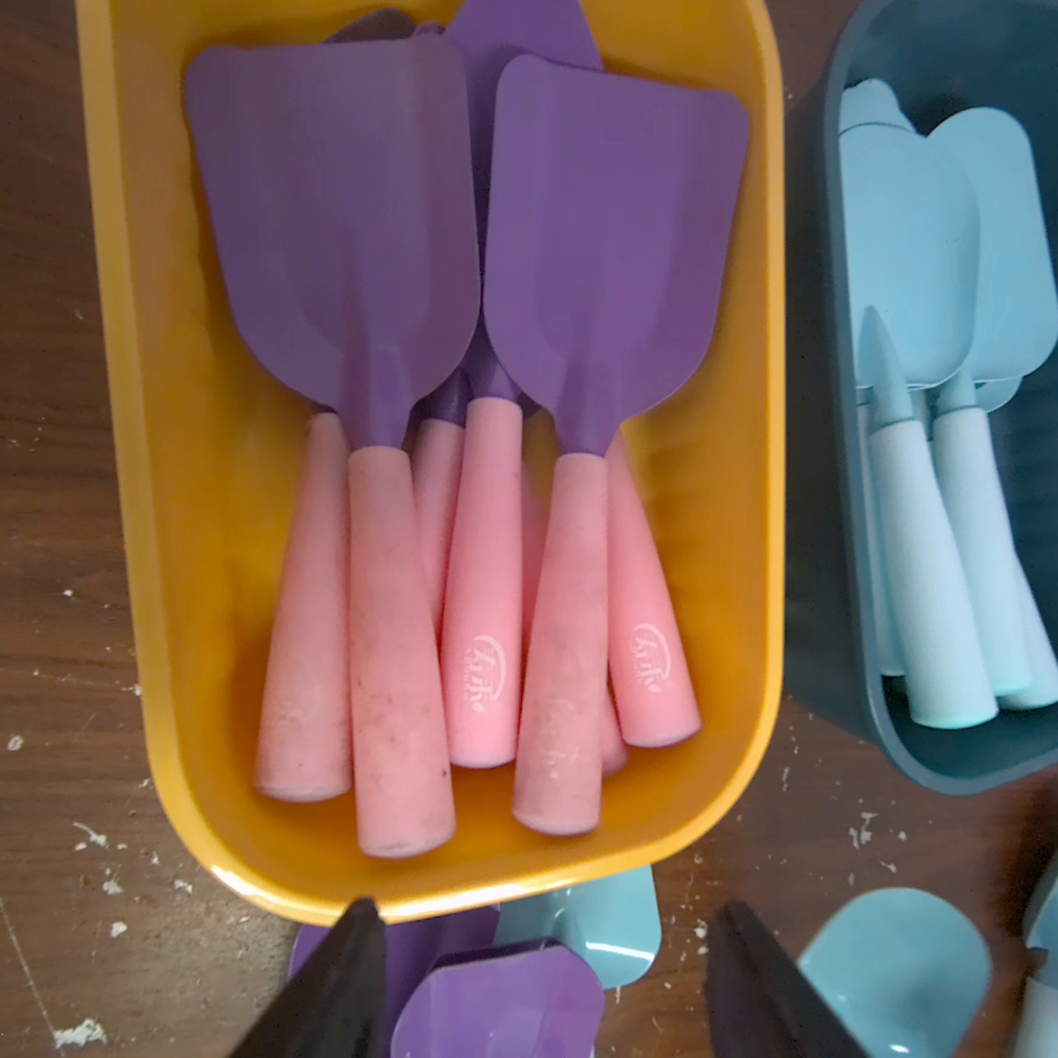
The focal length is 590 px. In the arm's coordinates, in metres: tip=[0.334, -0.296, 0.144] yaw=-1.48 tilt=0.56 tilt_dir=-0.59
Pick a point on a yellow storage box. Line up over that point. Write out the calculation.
Yellow storage box: at (122, 366)
Where the gripper would land: (445, 745)
Error right in the image ≈ -0.068 m
Error up in the image ≈ 0.087 m
Image right, in the arm's axes = (cos(yaw), sin(yaw)) = (cos(-1.48), sin(-1.48)) = (0.091, -0.996)
Image up, in the arm's axes = (-sin(yaw), cos(yaw)) = (0.996, 0.091)
Move = error right × image right + error up × image up = -0.068 × (0.091, -0.996) + 0.087 × (0.996, 0.091) = (0.080, 0.076) m
New position = tip + move = (0.334, -0.296) + (0.080, 0.076) = (0.414, -0.220) m
Distance to move = √(0.080² + 0.076²) = 0.110 m
Already lined up (within 0.02 m)? 0.110 ≥ 0.02, so no
